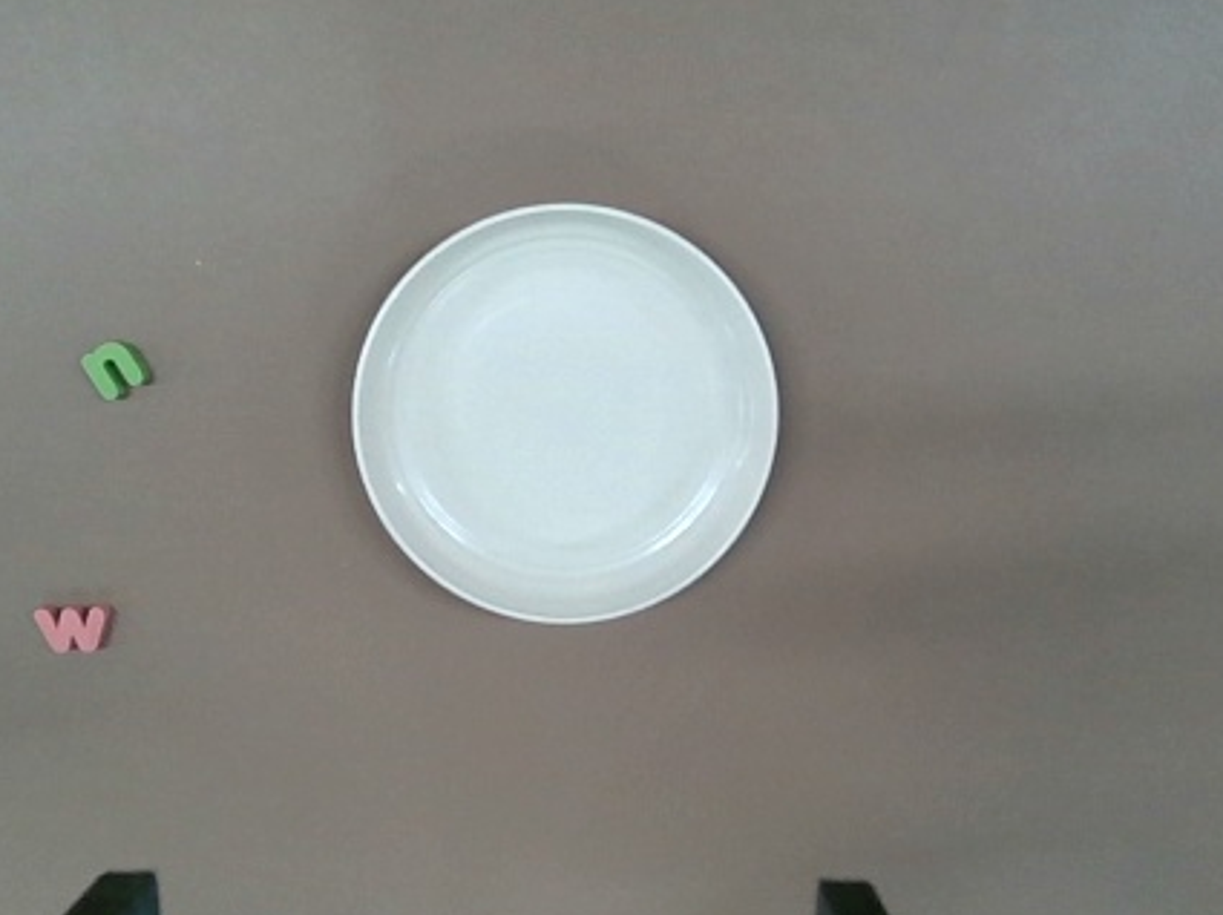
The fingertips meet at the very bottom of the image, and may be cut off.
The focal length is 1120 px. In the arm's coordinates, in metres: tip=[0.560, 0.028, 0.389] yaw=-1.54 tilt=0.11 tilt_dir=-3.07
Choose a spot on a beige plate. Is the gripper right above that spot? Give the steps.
Beige plate: at (565, 415)
Spot straight below the gripper: (536, 440)
Offset right in the picture ≈ 0.014 m
Offset up in the picture ≈ 0.012 m
Picture right, in the arm's axes = (cos(yaw), sin(yaw)) = (cos(-1.54), sin(-1.54)) = (0.031, -1.000)
Picture up, in the arm's axes = (-sin(yaw), cos(yaw)) = (1.000, 0.031)
Move = offset right × picture right + offset up × picture up = 0.014 × (0.031, -1.000) + 0.012 × (1.000, 0.031) = (0.012, -0.014) m
New position = tip + move = (0.560, 0.028) + (0.012, -0.014) = (0.572, 0.014) m
Length of the move = √(0.012² + (-0.014)²) = 0.018 m
Lined up (within 0.02 m)? 0.018 < 0.02, so yes
